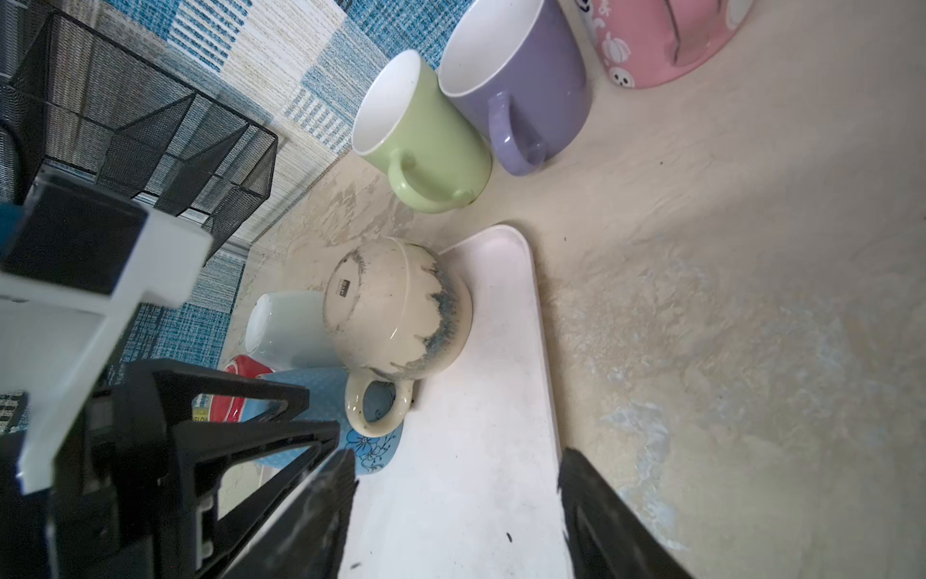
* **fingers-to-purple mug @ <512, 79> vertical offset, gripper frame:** up: 10.5 cm
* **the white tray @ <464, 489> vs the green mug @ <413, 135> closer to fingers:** the white tray
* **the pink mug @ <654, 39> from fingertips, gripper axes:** right: 10.9 cm; up: 12.3 cm; forward: 16.0 cm
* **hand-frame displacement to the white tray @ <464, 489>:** right: 0.4 cm; down: 12.8 cm; forward: 7.9 cm
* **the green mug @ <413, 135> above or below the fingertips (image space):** above
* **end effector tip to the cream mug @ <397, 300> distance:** 12.7 cm
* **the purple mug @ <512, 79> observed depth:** 19.5 cm
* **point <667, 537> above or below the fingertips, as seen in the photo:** below
